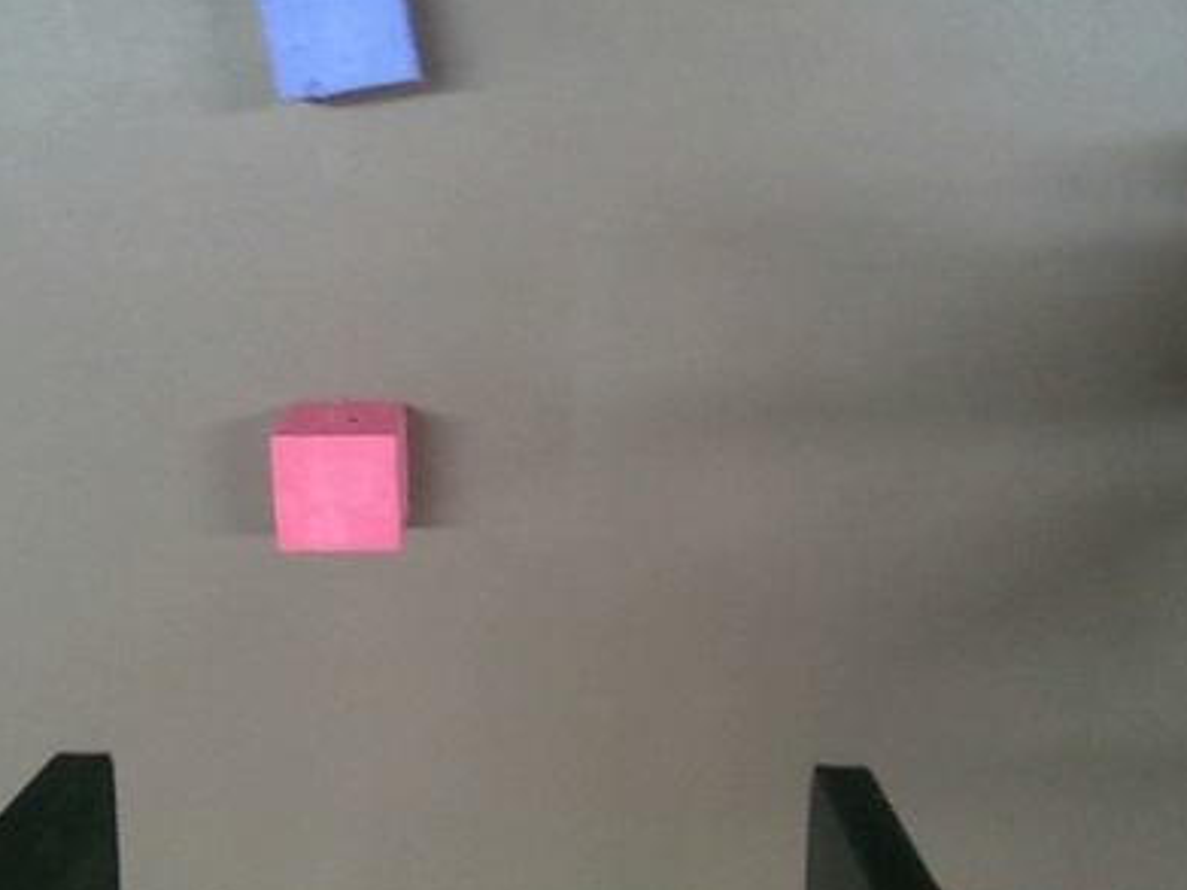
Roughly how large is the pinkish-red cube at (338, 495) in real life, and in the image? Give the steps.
True span ≈ 7.7 cm
Opposite edges: (338, 402), (338, 551)
Apparent span = 551 − 402 = 149 px
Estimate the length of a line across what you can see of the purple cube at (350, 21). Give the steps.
True span ≈ 6.3 cm
Opposite edges: (268, 37), (408, 10)
Apparent span = √((408 − 268)² + (37 − 10)²) = 143 px
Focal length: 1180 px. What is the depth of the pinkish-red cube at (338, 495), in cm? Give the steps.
Depth = focal length × true span / apparent span = 1180 × 7.7 / 149 = 61.0 cm
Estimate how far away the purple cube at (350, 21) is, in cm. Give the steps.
Depth = focal length × true span / apparent span = 1180 × 6.3 / 143 = 52.0 cm
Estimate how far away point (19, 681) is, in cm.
65.1
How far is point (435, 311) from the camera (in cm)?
60.9
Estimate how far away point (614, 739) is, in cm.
67.1
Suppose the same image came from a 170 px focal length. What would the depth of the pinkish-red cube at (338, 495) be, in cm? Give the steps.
Depth = focal length × true span / apparent span = 170 × 7.7 / 149 = 8.8 cm
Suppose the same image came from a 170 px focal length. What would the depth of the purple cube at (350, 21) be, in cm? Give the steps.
Depth = focal length × true span / apparent span = 170 × 6.3 / 143 = 7.5 cm
